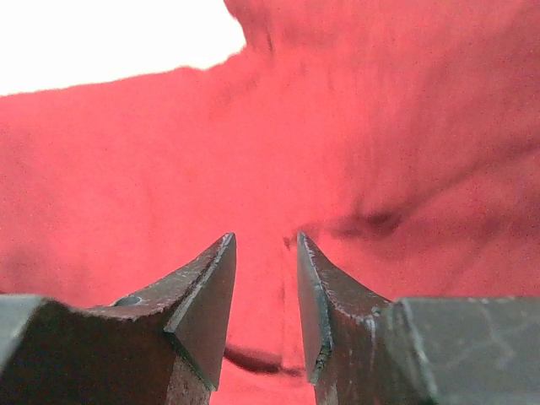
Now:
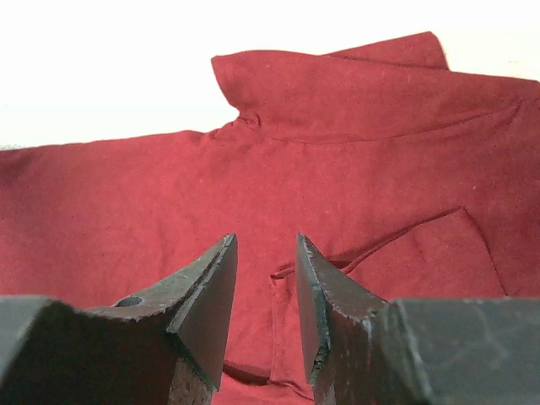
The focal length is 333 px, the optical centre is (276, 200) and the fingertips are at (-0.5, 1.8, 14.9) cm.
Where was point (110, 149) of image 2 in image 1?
[93, 96]
